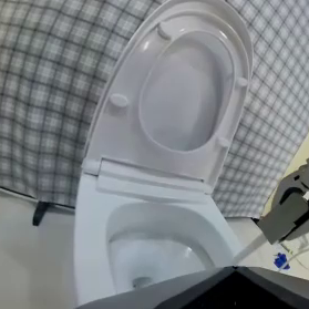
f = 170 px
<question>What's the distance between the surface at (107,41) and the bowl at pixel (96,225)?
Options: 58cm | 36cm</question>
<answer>58cm</answer>
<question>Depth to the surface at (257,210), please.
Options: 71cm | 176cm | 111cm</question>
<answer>111cm</answer>
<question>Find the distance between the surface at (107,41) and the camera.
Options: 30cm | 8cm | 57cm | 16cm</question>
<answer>57cm</answer>
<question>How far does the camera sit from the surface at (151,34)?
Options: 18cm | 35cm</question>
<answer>35cm</answer>
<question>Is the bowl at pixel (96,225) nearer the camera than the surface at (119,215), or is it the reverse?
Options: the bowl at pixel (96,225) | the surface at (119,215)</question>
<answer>the bowl at pixel (96,225)</answer>
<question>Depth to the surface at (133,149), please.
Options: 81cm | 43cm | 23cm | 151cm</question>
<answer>43cm</answer>
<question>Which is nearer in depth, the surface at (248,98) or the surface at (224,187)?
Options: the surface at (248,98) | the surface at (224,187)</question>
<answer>the surface at (248,98)</answer>
